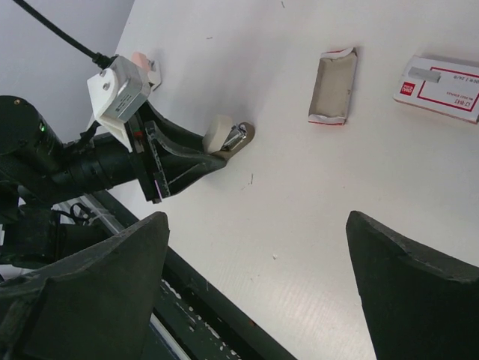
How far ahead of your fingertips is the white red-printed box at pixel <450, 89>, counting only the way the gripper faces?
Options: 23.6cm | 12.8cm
12.8cm
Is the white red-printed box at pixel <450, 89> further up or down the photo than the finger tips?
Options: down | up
up
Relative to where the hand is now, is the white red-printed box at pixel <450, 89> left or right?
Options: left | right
right
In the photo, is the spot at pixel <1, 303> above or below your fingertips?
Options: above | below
below
